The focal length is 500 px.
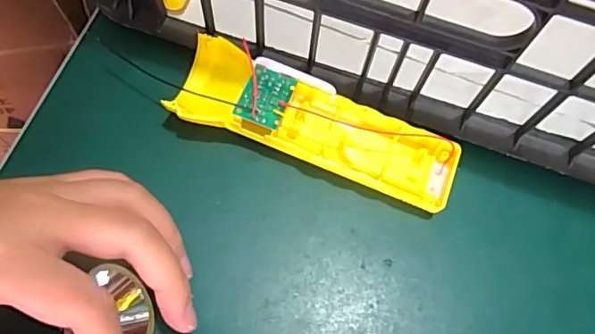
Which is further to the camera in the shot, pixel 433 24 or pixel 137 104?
pixel 137 104

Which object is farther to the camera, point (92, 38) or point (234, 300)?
point (92, 38)

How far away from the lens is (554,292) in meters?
0.275

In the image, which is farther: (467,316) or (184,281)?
(467,316)

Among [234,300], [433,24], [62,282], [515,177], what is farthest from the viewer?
[515,177]

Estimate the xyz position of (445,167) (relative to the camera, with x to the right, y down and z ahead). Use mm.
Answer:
(86, 0, 294)

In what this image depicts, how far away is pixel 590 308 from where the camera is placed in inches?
10.69

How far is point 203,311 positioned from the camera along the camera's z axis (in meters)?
0.262

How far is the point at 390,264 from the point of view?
0.911ft

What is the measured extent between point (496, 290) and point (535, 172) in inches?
2.87

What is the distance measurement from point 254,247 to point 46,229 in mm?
114

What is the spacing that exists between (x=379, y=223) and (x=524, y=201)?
86 mm

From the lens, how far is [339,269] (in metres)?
0.275

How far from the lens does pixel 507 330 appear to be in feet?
0.876

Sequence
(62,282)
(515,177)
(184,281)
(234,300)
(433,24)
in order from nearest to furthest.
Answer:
(62,282) → (184,281) → (433,24) → (234,300) → (515,177)

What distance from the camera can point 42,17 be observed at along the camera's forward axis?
0.502 meters

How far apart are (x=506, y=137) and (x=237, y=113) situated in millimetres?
159

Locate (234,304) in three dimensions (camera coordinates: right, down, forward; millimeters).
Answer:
(-33, 72, 265)

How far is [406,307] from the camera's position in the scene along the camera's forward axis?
0.886 feet

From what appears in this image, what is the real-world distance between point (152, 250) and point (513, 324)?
0.630 feet

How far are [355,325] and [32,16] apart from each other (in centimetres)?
44.0

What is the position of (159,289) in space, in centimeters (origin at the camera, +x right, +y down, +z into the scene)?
(-5.5, 4.9, 20.2)

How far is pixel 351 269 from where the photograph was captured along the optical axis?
0.275 meters
